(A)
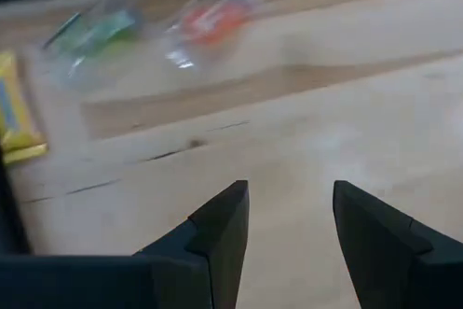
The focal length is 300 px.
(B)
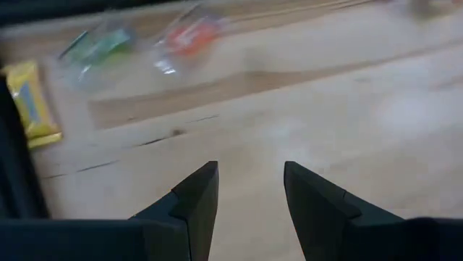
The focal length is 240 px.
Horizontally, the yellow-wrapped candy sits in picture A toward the left.
